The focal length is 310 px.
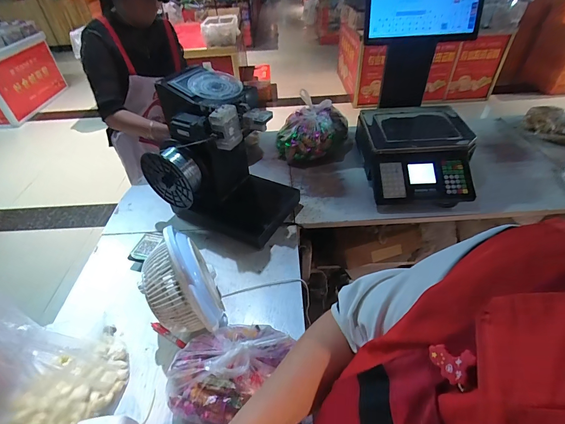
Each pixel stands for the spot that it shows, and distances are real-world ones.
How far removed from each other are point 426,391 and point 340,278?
3.715 feet

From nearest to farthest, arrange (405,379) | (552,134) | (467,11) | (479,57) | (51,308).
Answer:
(405,379) → (467,11) → (552,134) → (51,308) → (479,57)

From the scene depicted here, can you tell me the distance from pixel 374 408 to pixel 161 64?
124.3cm

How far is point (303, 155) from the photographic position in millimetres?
1196

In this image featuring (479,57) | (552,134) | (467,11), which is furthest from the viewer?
(479,57)

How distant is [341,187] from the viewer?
111.1 centimetres

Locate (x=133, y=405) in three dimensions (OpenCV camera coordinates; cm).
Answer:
(-30.2, 39.2, 62.5)

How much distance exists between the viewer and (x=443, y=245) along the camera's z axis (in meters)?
1.200

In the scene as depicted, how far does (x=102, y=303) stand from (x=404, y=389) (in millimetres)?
887

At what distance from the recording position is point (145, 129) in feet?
3.603

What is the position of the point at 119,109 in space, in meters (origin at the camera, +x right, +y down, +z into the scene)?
(-0.579, -0.362, 1.093)

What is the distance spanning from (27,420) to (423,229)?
48.61 inches

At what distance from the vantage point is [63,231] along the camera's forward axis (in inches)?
84.18

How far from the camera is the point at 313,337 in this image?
15.33 inches

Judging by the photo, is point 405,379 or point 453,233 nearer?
point 405,379

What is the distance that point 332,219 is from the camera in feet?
3.241

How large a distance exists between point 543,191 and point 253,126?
946mm

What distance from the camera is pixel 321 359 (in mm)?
372

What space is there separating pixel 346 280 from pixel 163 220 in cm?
79.6

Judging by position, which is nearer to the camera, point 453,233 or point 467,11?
point 467,11

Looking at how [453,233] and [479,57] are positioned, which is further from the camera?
[479,57]

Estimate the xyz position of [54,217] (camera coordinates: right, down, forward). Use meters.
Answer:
(-1.651, 0.043, 2.228)

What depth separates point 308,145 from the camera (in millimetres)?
1169
